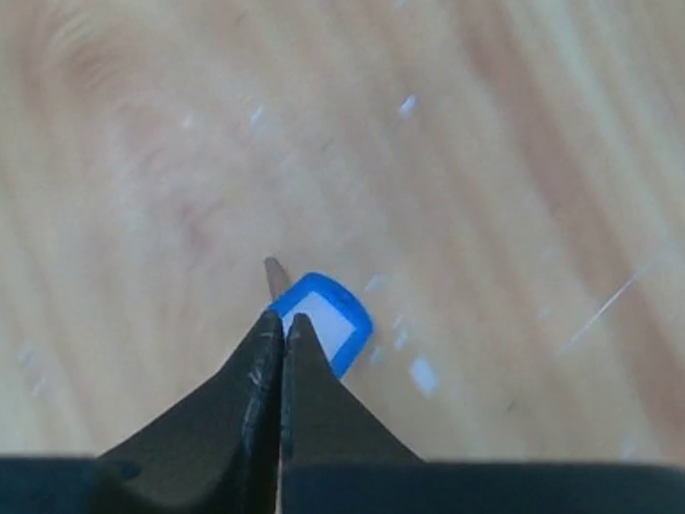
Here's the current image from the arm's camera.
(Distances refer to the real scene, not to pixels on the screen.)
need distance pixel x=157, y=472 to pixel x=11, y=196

Best guess: 14.9 cm.

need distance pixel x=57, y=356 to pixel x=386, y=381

Best guess: 8.6 cm.

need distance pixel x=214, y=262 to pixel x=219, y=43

Best guess: 5.9 cm.

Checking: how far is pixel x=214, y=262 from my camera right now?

Roughly 20.0 cm from the viewpoint.

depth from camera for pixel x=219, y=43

The depth is 20.3 cm.

